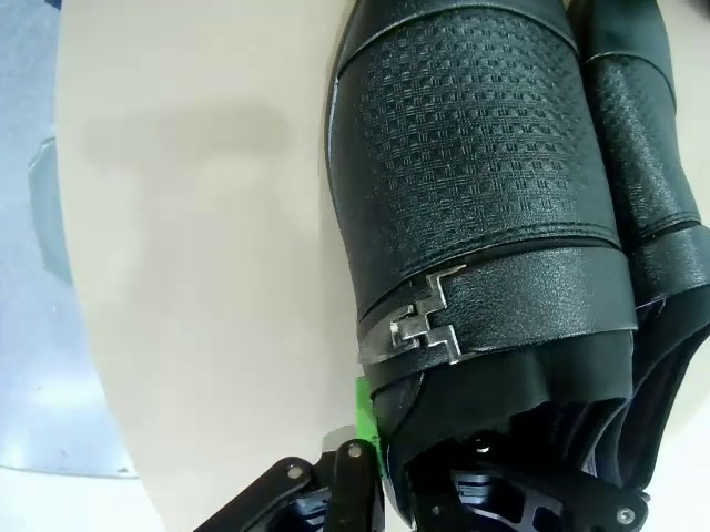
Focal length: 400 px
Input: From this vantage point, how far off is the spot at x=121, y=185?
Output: The camera is 13 centimeters from the spot at x=121, y=185.
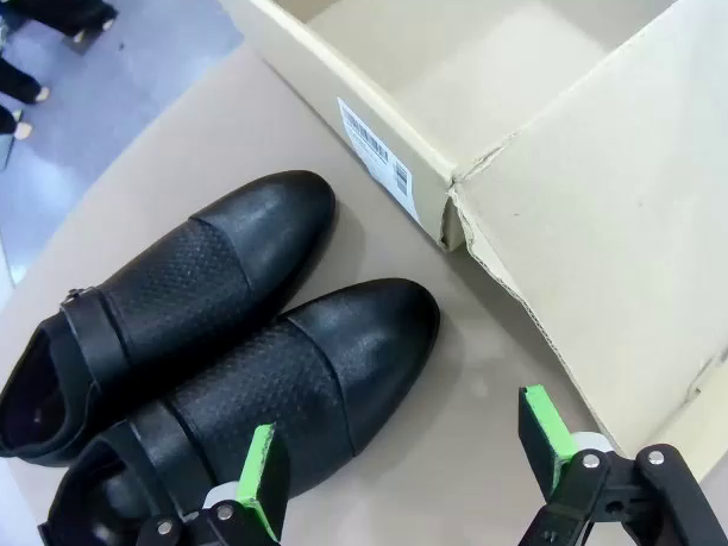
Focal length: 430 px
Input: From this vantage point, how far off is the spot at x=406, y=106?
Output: The camera is 27 centimeters from the spot at x=406, y=106.
